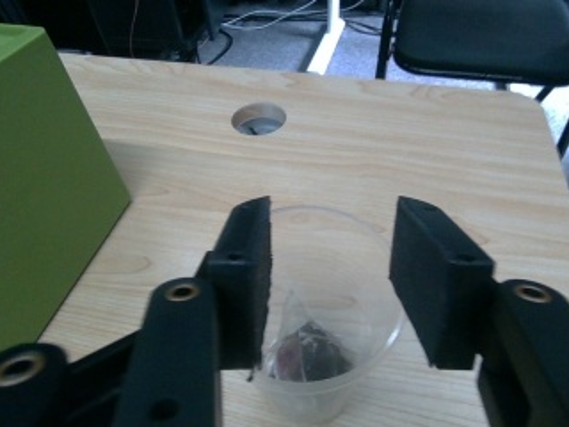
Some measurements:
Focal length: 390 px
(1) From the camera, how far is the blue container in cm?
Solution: no blue container in view
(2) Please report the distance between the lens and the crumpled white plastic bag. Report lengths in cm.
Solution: not in the image
(3) Is there a dark pyramid tea bag in this image? (Y/N)
Solution: Y
